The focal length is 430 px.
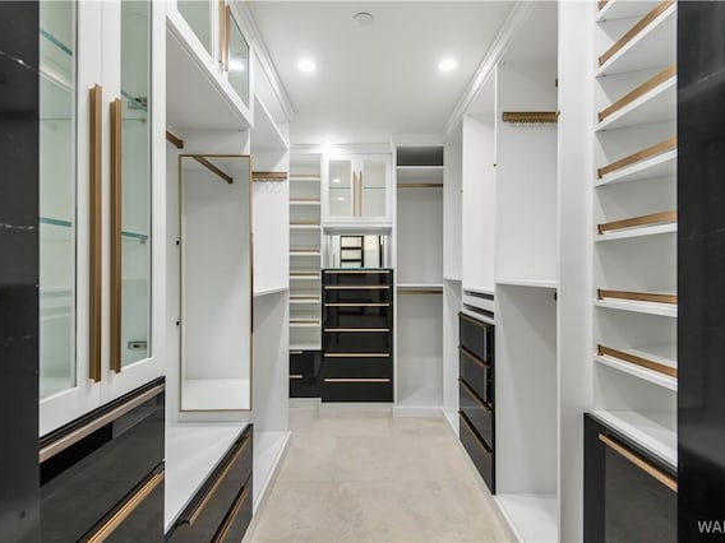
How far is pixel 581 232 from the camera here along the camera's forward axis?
1536mm

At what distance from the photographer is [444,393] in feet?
12.9

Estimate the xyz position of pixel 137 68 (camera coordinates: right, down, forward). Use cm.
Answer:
(-58, -52, 109)

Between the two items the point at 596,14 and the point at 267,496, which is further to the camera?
the point at 267,496

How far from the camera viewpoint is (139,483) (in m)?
1.07

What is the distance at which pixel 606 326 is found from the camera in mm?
1503

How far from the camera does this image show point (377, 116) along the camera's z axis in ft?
11.6

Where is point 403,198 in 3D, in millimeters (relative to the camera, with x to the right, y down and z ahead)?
(423, -748, 4333)

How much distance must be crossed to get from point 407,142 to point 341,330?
1.89 meters

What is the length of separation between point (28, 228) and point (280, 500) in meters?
2.34

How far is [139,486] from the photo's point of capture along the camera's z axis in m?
1.07

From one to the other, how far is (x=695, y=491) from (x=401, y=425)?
9.87 ft

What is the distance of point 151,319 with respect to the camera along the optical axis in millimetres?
1130

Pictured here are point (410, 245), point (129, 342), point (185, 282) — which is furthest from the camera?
point (410, 245)

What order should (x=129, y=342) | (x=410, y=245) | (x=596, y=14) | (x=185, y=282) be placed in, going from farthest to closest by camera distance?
(x=410, y=245), (x=185, y=282), (x=596, y=14), (x=129, y=342)

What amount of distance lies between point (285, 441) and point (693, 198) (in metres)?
2.85

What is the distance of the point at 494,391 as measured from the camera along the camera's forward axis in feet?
7.90

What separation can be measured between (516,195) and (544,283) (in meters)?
0.74

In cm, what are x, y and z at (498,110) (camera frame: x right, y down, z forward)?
(77, -91, 240)

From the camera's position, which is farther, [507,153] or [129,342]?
[507,153]

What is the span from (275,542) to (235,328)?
1.07m

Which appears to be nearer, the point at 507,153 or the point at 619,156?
the point at 619,156

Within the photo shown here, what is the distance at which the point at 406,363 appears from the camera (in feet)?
14.2
